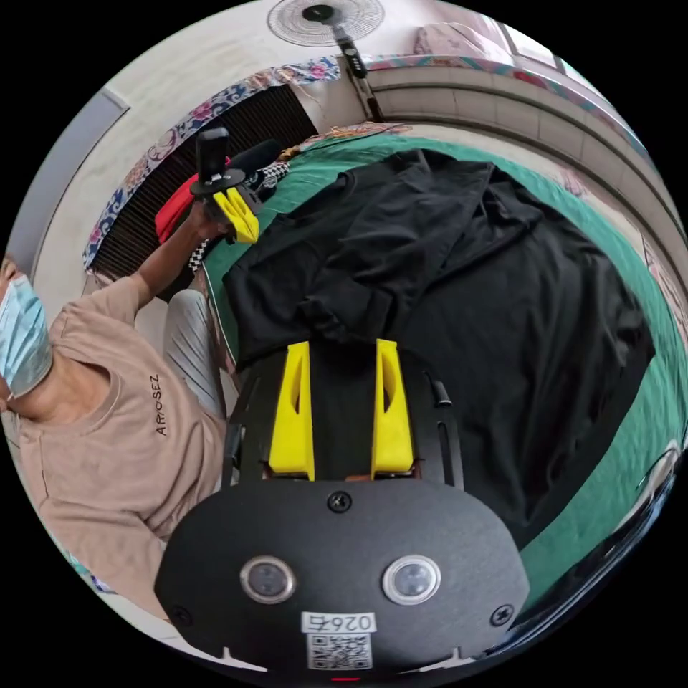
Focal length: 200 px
the point at (383, 181) depth value:
53.9 centimeters
the point at (352, 284) z distance from camera:
42.1 centimeters
z offset the point at (235, 355) from the point at (411, 299):
15.4 centimeters
further back: the point at (401, 240) or the point at (373, 188):
The point at (373, 188)
the point at (501, 298) depth from viewpoint:
31.0 centimeters
Euclidean distance the point at (235, 355) to the point at (352, 284):
37.7 centimeters
line length the point at (373, 188) to the point at (501, 298):
52.6 centimeters
